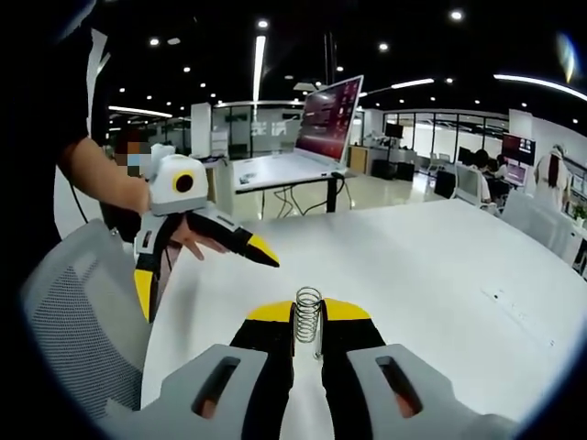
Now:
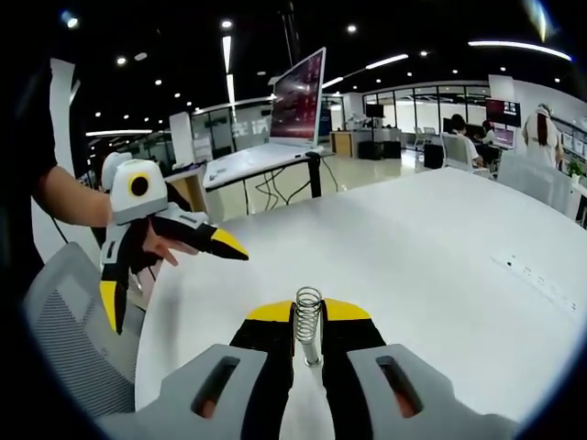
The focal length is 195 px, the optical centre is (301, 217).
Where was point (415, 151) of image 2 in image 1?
[428, 176]
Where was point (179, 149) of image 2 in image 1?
[196, 139]
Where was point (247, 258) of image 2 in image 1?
[278, 265]
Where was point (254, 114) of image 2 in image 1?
[275, 115]
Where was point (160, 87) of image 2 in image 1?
[188, 74]
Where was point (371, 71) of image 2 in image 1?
[396, 91]
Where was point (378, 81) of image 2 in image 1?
[401, 101]
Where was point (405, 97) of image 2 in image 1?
[425, 121]
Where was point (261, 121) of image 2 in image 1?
[281, 124]
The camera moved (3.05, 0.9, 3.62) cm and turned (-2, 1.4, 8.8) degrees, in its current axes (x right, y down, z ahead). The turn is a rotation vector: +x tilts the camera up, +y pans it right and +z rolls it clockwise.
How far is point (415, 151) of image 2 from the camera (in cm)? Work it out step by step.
Match in image 1: (428, 176)
Lens distortion: too large to triangulate
Depth ≈ 432.6 cm
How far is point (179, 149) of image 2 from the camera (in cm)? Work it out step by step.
Match in image 1: (196, 139)
Lens distortion: too large to triangulate
Depth ≈ 446.8 cm
